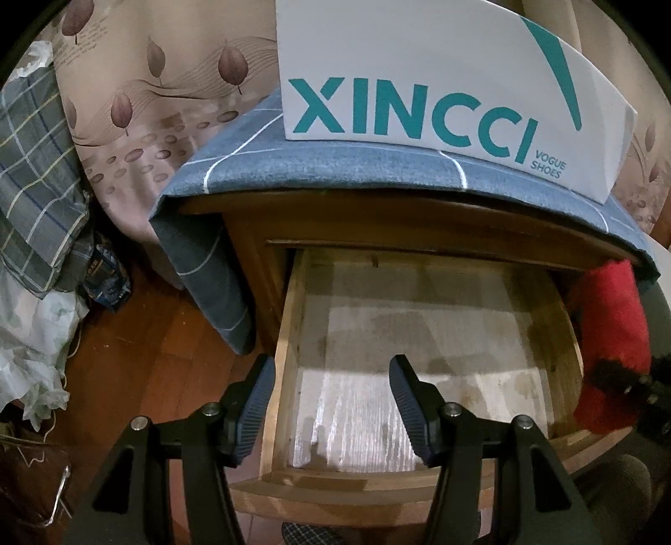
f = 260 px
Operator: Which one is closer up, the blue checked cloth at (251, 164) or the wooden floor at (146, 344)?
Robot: The blue checked cloth.
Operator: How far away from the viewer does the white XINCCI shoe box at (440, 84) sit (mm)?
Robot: 102 mm.
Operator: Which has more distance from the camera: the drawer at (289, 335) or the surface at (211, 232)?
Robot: The drawer at (289, 335).
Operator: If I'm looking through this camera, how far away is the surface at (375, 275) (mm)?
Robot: 360 mm.
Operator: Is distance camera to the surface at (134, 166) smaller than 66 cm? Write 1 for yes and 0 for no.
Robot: 1
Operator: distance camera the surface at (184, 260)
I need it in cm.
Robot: 17.8 cm.
